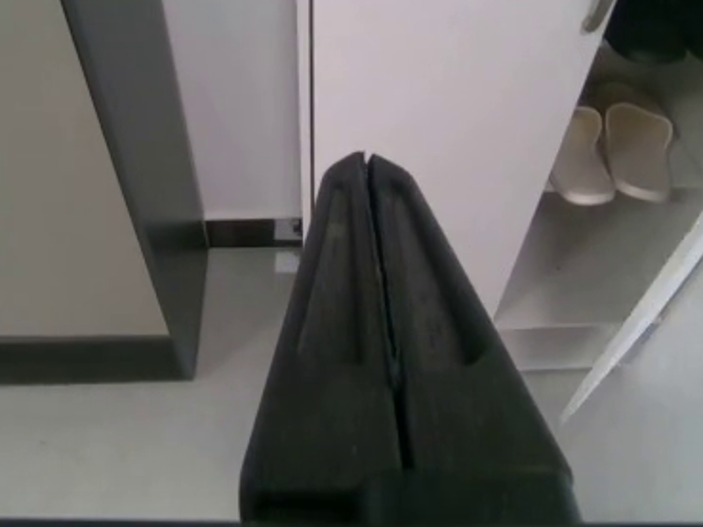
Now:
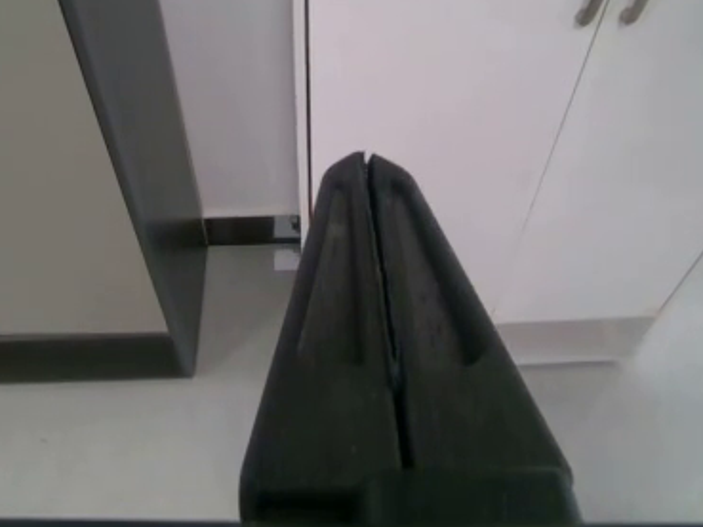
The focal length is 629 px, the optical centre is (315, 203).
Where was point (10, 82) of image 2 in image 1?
[12, 84]
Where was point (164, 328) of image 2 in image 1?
[165, 330]
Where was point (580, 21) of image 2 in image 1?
[586, 28]
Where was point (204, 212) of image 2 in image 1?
[205, 214]
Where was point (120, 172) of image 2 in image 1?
[122, 174]
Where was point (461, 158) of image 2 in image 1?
[465, 163]
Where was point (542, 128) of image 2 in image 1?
[546, 133]
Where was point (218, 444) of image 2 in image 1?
[218, 447]
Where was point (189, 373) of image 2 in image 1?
[190, 376]
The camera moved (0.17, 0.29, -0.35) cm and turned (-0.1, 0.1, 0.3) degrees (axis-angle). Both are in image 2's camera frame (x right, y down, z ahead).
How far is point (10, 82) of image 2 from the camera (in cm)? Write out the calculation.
Same point in image 1: (12, 84)
Lens distortion: small
Without the rotation = (12, 84) rotated by (0.1, -0.1, -0.3) degrees = (10, 84)
Shift in y = 84 − 82 = 2 px, too small to triangulate
Depth ≈ 52.7 cm
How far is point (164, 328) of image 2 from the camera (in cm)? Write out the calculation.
Same point in image 1: (165, 330)
Lens distortion: small
Without the rotation = (165, 330) rotated by (0.1, -0.1, -0.3) degrees = (165, 330)
Shift in y = 330 − 328 = 2 px, too small to triangulate
Depth ≈ 85.0 cm
